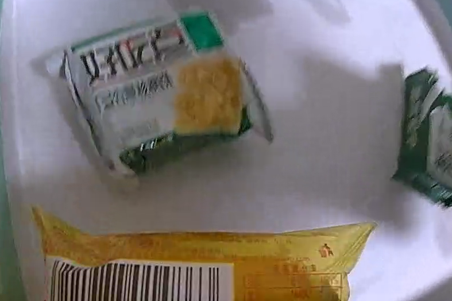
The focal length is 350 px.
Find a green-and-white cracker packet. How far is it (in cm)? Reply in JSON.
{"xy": [163, 97], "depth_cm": 12.5}
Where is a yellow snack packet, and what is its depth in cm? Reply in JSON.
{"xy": [284, 286], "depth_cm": 8.5}
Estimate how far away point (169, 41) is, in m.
0.13
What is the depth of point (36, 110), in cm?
14.4
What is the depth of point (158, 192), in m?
0.14
